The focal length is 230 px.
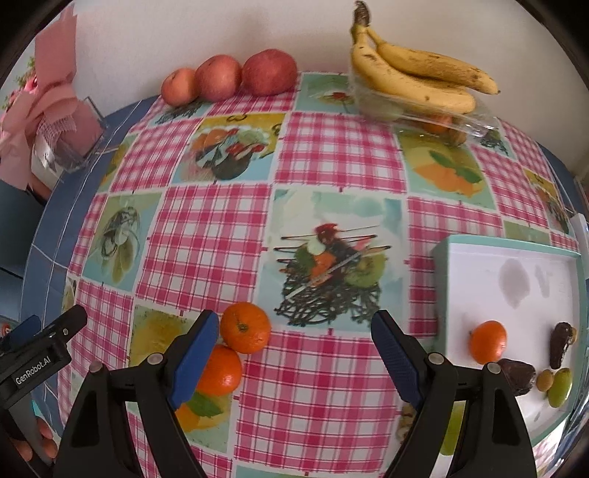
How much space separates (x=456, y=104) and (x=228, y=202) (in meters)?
0.27

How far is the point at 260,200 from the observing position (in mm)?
200

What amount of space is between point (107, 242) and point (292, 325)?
0.24 metres

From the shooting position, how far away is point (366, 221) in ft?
0.60

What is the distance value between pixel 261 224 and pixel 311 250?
0.05 m

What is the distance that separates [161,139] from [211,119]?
0.08 metres

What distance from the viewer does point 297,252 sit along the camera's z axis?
0.18 meters

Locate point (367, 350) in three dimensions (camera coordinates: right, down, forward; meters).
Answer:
(0.055, 0.073, 0.152)

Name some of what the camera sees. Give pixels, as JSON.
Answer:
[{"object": "white tray", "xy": [515, 254]}, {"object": "clear plastic box", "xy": [475, 127]}]

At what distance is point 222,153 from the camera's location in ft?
0.74

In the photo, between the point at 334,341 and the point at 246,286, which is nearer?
the point at 334,341

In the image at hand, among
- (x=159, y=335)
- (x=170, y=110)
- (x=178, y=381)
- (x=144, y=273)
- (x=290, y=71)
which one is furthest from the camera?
(x=170, y=110)

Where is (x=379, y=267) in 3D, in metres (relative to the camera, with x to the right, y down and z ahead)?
(0.069, 0.012, 0.172)

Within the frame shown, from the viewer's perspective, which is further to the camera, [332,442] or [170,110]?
[170,110]

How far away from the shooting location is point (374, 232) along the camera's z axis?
181mm

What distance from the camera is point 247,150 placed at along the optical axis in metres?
0.22

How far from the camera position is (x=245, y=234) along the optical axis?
0.19 metres

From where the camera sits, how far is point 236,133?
0.770 ft
